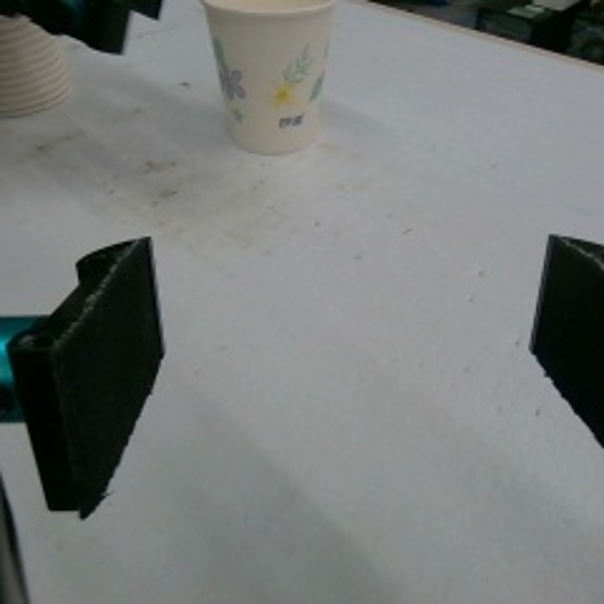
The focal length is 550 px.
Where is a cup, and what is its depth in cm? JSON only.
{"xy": [270, 76], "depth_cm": 28.7}
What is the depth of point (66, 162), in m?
0.31
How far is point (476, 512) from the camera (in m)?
0.17
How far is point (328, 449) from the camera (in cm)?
18.3
